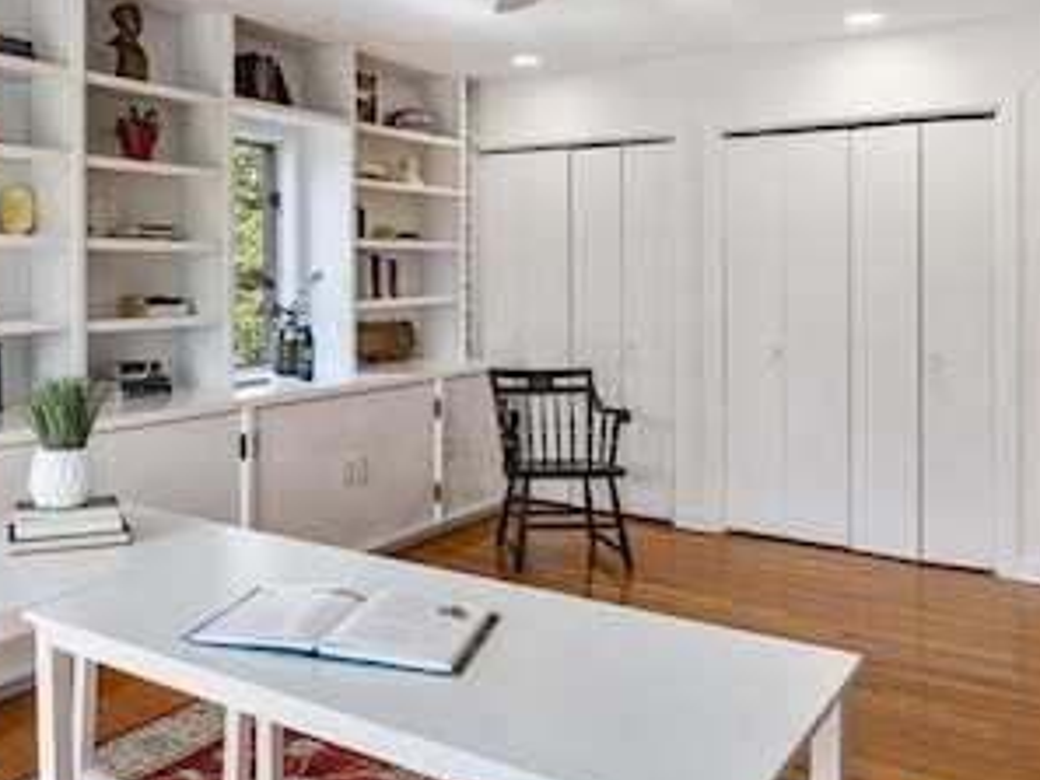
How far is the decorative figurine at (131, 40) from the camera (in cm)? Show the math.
Edges: (123, 0), (133, 80)
True span ≈ 30.0 cm
Apparent span = √((133 - 123)² + (80 - 0)²) = 81 px
Focal length ≈ 1050 px
Distance = focal length × true span / apparent span = 1050 × 30.0 / 81 = 388.9 cm
